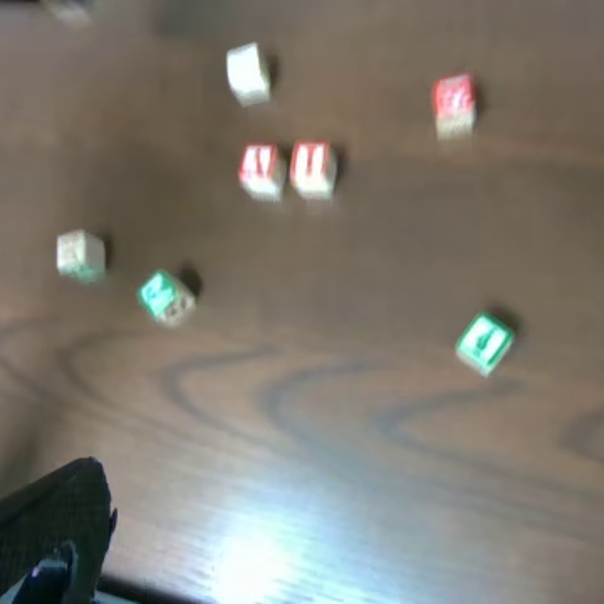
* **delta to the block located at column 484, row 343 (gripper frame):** Right: 8.1 cm / down: 11.6 cm / forward: 26.5 cm
